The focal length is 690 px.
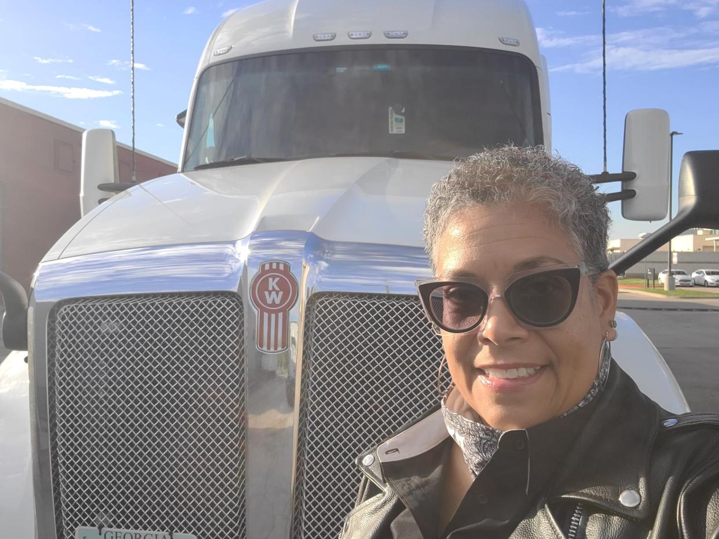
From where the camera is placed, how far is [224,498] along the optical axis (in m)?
2.19

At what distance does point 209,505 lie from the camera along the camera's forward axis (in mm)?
2205

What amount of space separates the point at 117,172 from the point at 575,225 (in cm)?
346

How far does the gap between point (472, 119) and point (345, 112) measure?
66cm

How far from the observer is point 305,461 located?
2162 millimetres

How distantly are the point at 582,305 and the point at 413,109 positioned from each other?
234 cm

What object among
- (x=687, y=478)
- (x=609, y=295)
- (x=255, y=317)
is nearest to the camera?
(x=687, y=478)

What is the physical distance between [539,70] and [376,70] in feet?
3.03

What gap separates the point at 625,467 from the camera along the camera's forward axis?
4.22 ft

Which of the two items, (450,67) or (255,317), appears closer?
(255,317)

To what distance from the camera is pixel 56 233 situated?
22.8m

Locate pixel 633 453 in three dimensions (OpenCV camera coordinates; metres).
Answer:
(0.51, 0.35, 1.30)

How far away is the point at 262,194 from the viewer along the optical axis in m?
2.63

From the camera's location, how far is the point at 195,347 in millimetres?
2199

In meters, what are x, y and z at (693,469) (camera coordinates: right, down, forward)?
(0.58, 0.35, 1.21)

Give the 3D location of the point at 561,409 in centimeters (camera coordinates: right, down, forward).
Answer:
(43, 30, 146)

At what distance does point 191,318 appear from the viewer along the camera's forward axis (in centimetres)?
221

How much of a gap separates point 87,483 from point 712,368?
33.0 feet

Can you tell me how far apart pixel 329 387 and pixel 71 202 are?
927 inches

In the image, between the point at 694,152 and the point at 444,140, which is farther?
the point at 444,140

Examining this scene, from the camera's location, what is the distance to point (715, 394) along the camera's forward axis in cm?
814

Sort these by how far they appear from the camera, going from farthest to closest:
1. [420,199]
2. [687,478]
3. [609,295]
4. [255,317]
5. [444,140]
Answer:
[444,140] > [420,199] > [255,317] > [609,295] > [687,478]

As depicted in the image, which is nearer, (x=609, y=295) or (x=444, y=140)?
(x=609, y=295)
